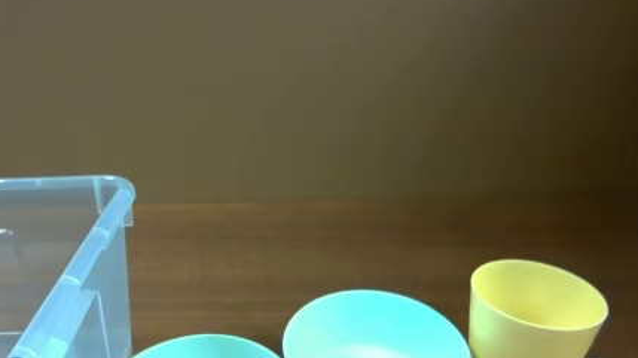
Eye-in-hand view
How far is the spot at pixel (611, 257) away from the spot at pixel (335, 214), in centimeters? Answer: Just about 29.8 centimeters.
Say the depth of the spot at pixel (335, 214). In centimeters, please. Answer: Somewhere near 60.2 centimeters.
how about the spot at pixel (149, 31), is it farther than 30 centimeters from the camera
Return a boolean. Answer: true
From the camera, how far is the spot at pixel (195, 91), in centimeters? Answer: 57.3 centimeters.
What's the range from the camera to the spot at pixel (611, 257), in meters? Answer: It's 0.527 meters away.
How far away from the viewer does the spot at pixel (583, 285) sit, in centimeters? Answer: Depth: 32.4 centimeters.
